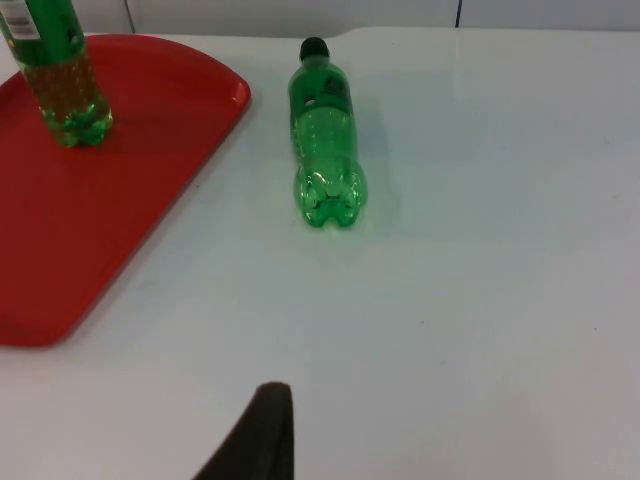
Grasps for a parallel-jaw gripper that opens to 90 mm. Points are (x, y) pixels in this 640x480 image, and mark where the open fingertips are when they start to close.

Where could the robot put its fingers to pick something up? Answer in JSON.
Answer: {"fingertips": [[279, 121], [362, 114]]}

